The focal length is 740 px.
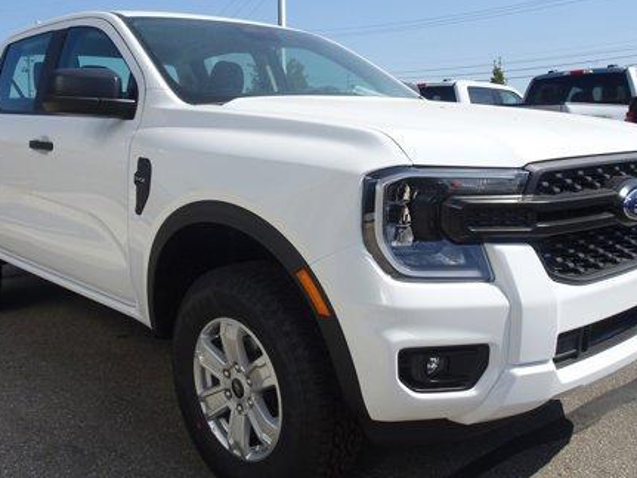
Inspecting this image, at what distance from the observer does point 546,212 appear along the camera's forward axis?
2.29 metres

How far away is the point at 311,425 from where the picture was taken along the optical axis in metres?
2.36

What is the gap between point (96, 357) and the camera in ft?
14.3

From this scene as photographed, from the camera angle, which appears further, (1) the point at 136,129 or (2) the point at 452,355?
(1) the point at 136,129

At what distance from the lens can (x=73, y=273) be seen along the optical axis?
12.3 feet

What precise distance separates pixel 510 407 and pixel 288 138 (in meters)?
1.12

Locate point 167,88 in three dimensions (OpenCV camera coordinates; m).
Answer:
(-0.63, -0.63, 3.10)

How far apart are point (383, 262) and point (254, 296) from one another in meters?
0.54

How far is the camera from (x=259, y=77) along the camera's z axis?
352cm

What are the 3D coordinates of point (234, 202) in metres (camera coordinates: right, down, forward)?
(-0.29, -0.13, 2.57)

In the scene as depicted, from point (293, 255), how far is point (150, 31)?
1682mm

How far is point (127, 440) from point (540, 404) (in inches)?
72.2

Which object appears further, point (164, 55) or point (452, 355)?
point (164, 55)

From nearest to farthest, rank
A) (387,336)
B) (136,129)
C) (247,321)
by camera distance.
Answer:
(387,336) < (247,321) < (136,129)

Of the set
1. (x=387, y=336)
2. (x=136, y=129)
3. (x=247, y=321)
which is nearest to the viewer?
(x=387, y=336)

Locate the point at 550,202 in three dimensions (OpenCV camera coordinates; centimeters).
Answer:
(71, -11, 228)

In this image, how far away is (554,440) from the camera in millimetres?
3177

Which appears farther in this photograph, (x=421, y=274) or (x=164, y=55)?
(x=164, y=55)

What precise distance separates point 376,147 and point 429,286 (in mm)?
445

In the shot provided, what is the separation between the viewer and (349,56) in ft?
14.0

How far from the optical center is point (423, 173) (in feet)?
7.12

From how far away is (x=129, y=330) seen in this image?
4844 millimetres

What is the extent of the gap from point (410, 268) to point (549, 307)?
0.45m
